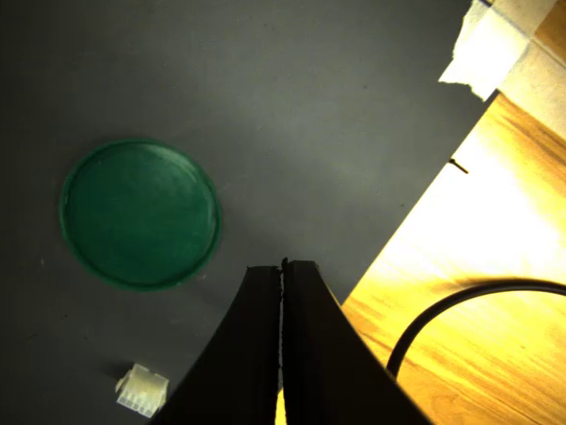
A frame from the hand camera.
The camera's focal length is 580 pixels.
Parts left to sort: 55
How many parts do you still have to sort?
There are 55 parts left to sort.
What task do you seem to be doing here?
Possibly picking up or placing small items
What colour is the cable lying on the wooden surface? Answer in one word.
Black
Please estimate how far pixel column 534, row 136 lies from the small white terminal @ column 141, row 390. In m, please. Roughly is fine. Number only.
0.26
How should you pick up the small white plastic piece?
Grip it gently by its sides so that it doesn't get crushed or slip away.
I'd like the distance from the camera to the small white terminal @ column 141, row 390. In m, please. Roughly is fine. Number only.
0.33
